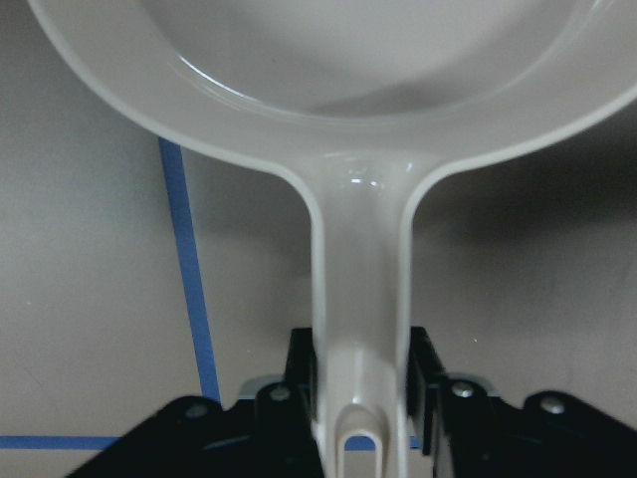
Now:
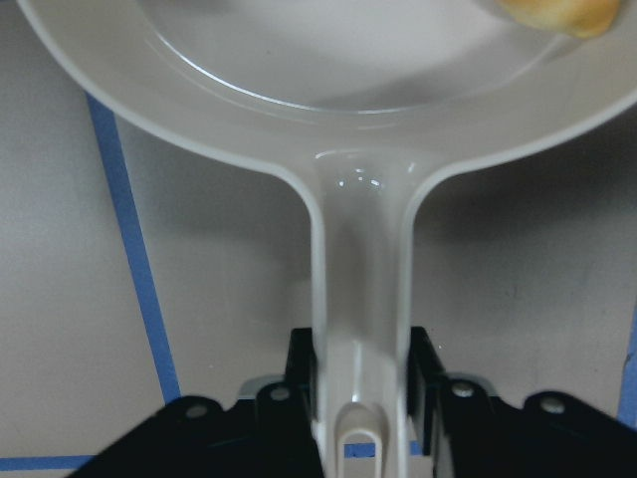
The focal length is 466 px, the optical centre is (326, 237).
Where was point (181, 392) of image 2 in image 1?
[223, 390]
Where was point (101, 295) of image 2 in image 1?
[149, 293]
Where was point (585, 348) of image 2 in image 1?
[622, 347]
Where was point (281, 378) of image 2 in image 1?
on the gripper
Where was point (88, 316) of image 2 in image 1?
[136, 314]
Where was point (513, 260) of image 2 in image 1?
[548, 259]
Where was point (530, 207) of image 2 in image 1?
[564, 206]
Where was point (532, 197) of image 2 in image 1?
[567, 197]
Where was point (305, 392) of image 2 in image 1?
on the gripper
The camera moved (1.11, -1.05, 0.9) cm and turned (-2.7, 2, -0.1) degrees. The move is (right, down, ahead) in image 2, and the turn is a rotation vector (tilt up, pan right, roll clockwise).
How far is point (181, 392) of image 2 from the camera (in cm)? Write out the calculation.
In image 1: (223, 390)
Lens distortion: small
Corrected for the turn = (223, 390) rotated by (2.7, -2, 0.1) degrees = (207, 367)
Shift in x = 207 - 181 = 26 px
Pixels from centre = 207 - 326 = -119 px
Depth = (focal length * move right - pixels from centre * move ahead) / shift = (466 * 1.11 - (-119) * 0.9) / 26 = (517.26 - (-107.1)) / 26 = 624.36 / 26 = 24.0 cm
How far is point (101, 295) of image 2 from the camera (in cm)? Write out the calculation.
In image 1: (149, 293)
Lens distortion: small
Corrected for the turn = (149, 293) rotated by (2.7, -2, 0.1) degrees = (131, 271)
Shift in x = 131 - 101 = 30 px
Pixels from centre = 131 - 326 = -195 px
Depth = (focal length * move right - pixels from centre * move ahead) / shift = (466 * 1.11 - (-195) * 0.9) / 30 = (517.26 - (-175.5)) / 30 = 692.76 / 30 = 23.1 cm
